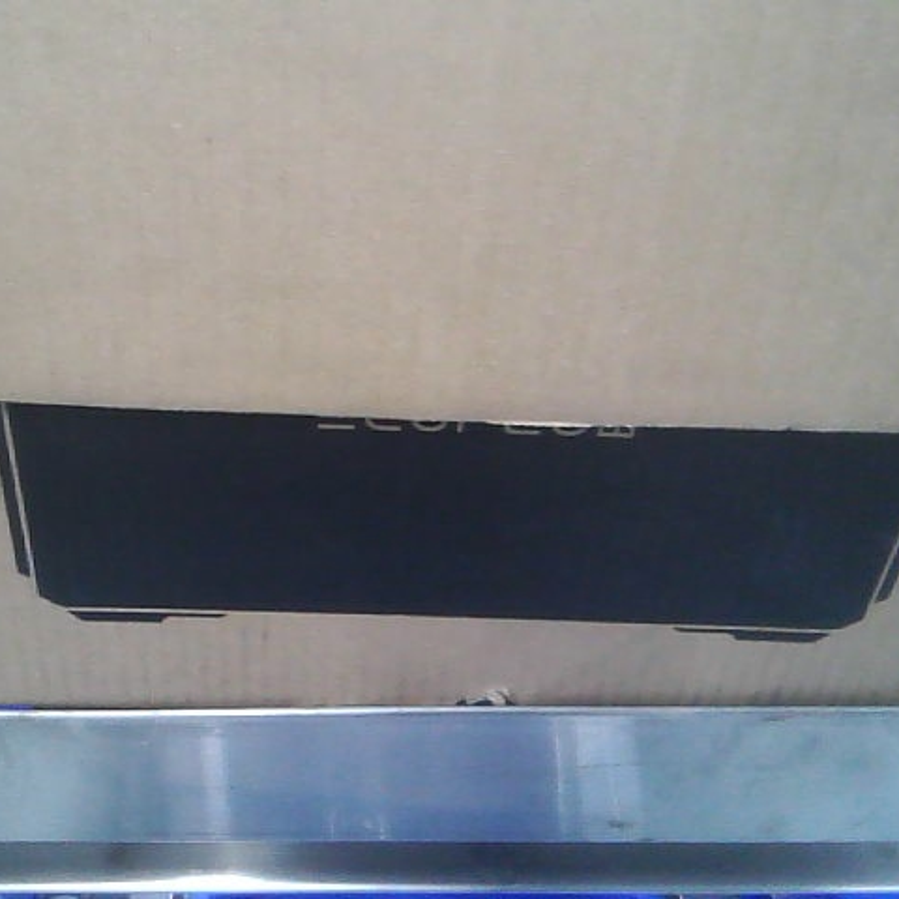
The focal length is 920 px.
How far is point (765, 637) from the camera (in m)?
0.279
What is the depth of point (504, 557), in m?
0.263
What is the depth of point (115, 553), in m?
0.261
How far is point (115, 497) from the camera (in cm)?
25.2
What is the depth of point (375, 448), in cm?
24.6
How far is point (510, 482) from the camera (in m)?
0.251
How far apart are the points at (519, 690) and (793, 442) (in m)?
0.111
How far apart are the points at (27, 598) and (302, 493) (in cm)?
9.0
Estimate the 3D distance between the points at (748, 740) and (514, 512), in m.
0.119
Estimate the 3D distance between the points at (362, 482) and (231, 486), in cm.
3.6
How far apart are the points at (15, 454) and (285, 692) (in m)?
0.112
